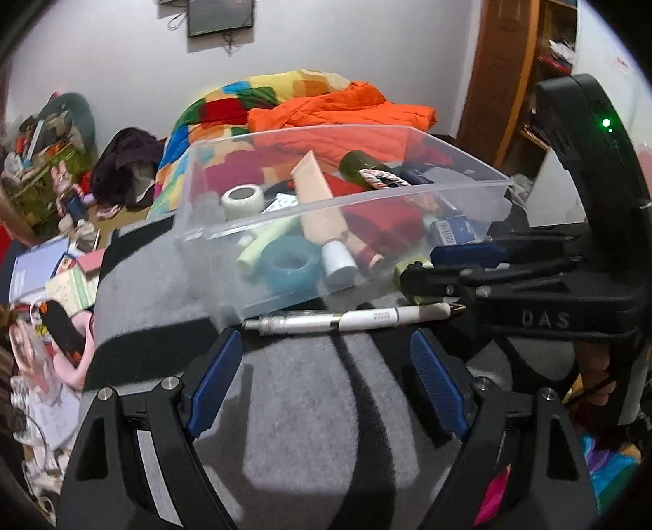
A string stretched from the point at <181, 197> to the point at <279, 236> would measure 2.4 inches.
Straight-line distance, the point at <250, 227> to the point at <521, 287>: 4.6 inches.
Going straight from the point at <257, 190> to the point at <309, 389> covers 6.8 inches.
